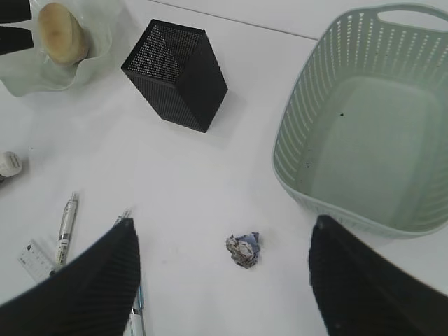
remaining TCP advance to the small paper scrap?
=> 18.0cm
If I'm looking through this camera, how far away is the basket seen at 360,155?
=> 37.6cm
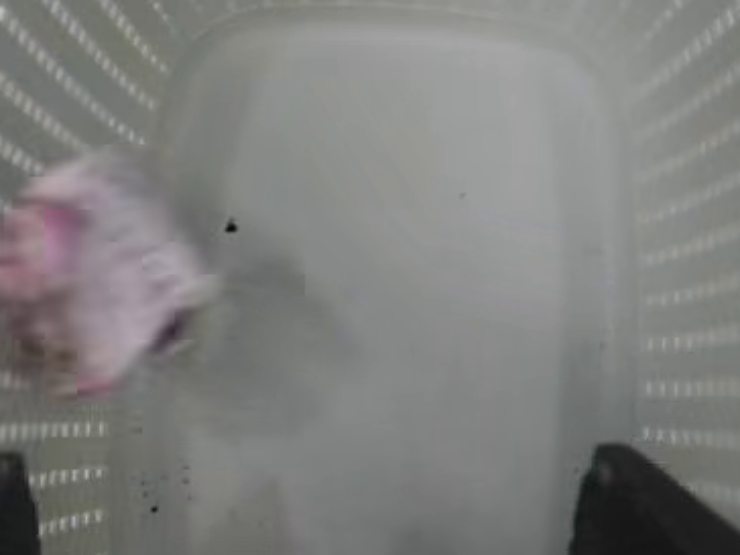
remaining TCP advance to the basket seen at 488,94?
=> 15.8cm
